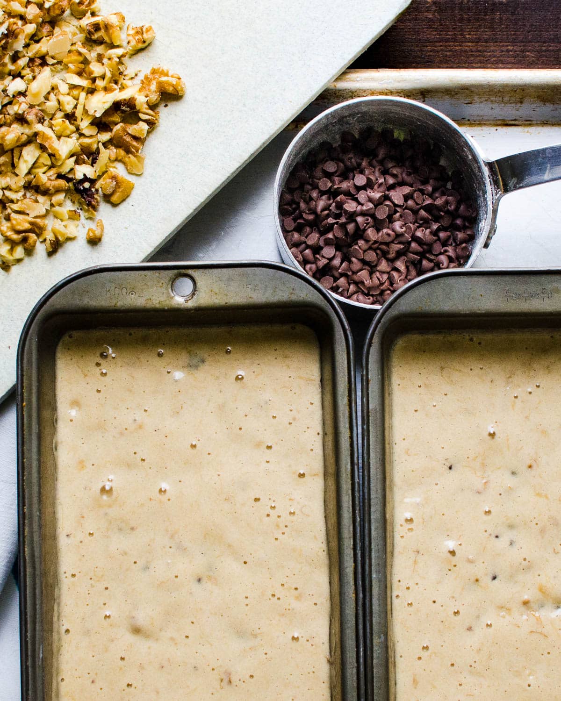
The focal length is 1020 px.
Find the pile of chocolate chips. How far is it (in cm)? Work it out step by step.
Pixel: (376, 214)
Edge pixels: (280, 216), (475, 211)
Size in the image = √((475 − 280)² + (216 − 211)²) = 195 px
Actual size ≈ 7.5 cm
Distance = focal length × actual size / size in the image = 1020 × 7.5 / 195 = 39.2 cm
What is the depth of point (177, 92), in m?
0.401
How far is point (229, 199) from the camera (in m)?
0.418
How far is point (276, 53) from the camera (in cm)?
40.6
